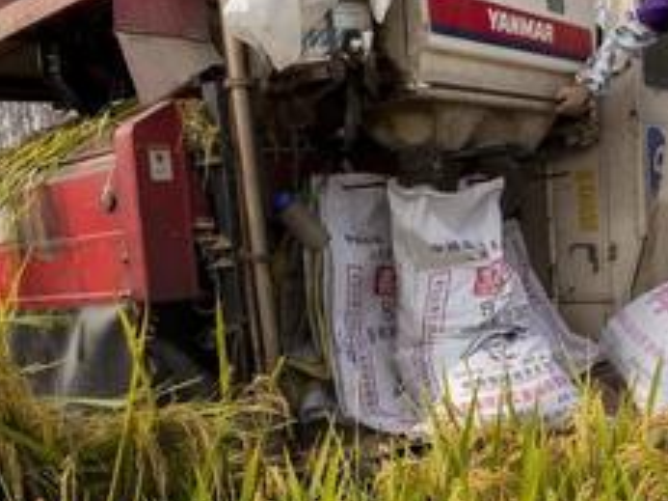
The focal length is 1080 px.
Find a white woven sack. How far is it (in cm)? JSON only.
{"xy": [469, 311], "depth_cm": 252.1}
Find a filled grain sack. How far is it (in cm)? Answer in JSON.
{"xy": [362, 302], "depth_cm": 263.9}
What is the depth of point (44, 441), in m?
1.848
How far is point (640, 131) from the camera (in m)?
2.904
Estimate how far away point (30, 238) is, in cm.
262.1
